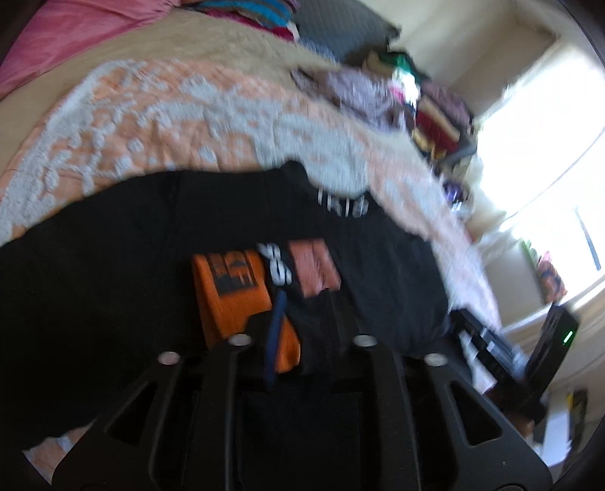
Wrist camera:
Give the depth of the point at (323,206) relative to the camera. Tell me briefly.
Roughly 25.0 cm from the viewpoint.
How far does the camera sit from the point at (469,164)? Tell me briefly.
About 150.8 cm.
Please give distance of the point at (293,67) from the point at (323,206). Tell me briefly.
I'd say 69.2 cm.
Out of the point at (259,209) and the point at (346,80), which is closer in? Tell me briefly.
The point at (259,209) is closer to the camera.
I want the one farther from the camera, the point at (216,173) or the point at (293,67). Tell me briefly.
The point at (293,67), by depth.
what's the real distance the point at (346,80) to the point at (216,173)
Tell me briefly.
That's roughly 61.6 cm.
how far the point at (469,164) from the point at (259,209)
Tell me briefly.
It's about 204.6 cm.
